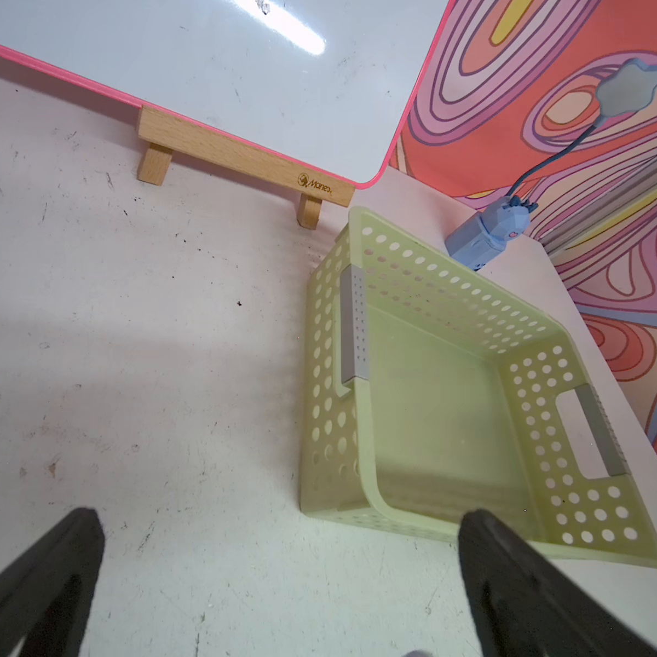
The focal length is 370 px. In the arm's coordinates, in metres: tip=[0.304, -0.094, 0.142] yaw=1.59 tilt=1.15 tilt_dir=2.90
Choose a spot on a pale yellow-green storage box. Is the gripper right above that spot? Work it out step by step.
Pale yellow-green storage box: pixel (441, 368)
Where the gripper would land: (159, 566)
Error right in the picture: about 0.257 m
Error up in the picture: about 0.171 m
Picture right, in the arm's axes = (cos(yaw), sin(yaw)) = (cos(1.59), sin(1.59)) = (-0.019, 1.000)
Picture up, in the arm's axes = (-sin(yaw), cos(yaw)) = (-1.000, -0.019)
Move = error right * picture right + error up * picture up = 0.257 * (-0.019, 1.000) + 0.171 * (-1.000, -0.019) = (-0.176, 0.254) m
New position = tip + move = (0.304, -0.094) + (-0.176, 0.254) = (0.128, 0.160) m
Length of the move = sqrt((-0.176)^2 + 0.254^2) = 0.309 m
Lined up (within 0.02 m)? 0.309 >= 0.02, so no
